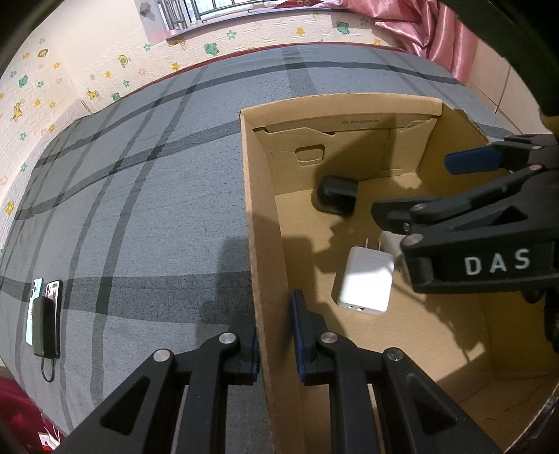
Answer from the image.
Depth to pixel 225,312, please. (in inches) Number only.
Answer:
7.6
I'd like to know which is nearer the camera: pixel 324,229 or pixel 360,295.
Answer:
pixel 360,295
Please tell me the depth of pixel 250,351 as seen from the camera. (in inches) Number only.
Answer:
2.9
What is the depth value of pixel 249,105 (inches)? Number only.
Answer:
14.4
